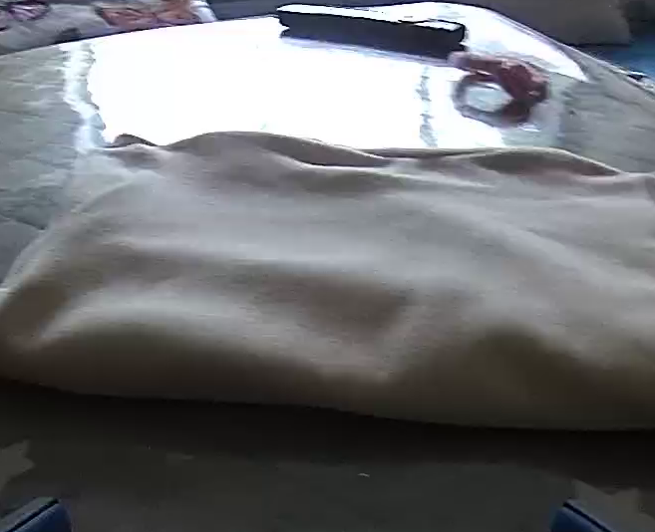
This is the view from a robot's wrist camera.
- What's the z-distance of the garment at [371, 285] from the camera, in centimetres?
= 23.3
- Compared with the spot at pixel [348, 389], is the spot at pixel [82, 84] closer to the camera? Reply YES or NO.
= NO.
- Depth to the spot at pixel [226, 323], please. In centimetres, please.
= 21.8
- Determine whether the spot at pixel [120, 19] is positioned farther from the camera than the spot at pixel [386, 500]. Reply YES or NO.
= YES.
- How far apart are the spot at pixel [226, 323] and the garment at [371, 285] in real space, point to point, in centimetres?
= 4.7
